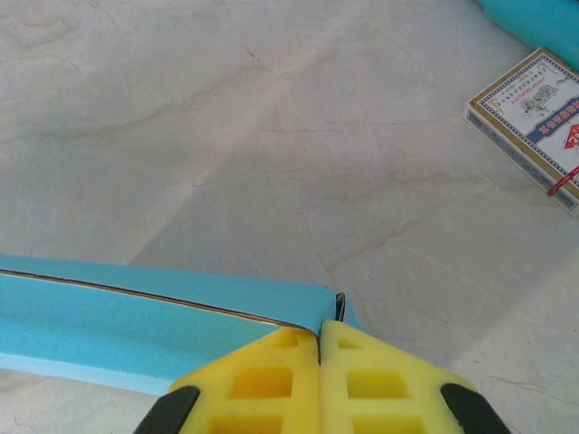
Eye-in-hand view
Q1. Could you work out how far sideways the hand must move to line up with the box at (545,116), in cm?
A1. Roughly 13.1 cm to the right.

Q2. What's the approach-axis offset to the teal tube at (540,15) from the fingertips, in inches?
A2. About 7.5 in.

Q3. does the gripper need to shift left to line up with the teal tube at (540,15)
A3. no

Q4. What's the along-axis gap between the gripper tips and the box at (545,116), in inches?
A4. Estimated 6.0 in.

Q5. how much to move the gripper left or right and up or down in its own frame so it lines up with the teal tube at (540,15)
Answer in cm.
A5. Shift 13.6 cm to the right and 6.8 cm up.

